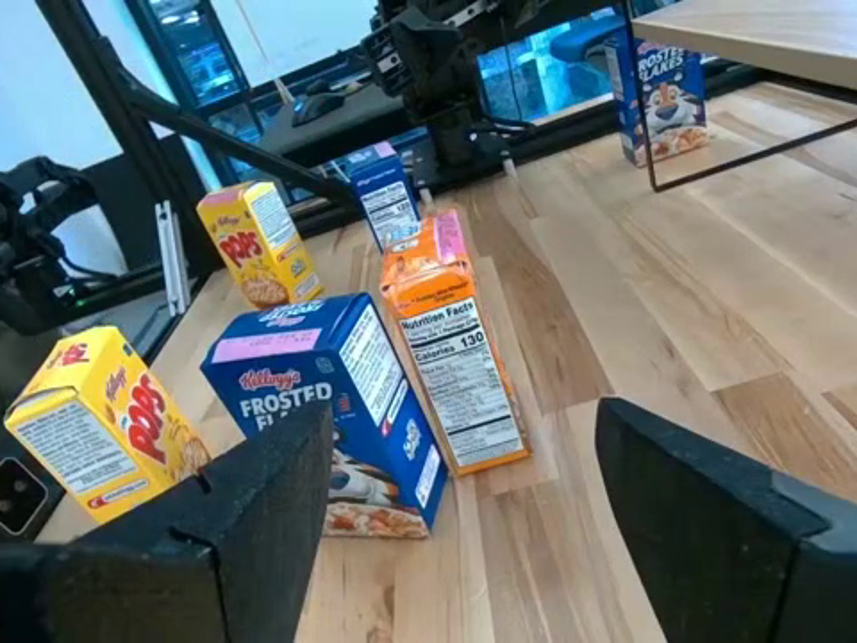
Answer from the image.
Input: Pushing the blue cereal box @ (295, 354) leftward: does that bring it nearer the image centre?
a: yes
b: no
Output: b
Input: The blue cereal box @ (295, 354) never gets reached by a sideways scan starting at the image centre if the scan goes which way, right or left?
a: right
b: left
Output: a
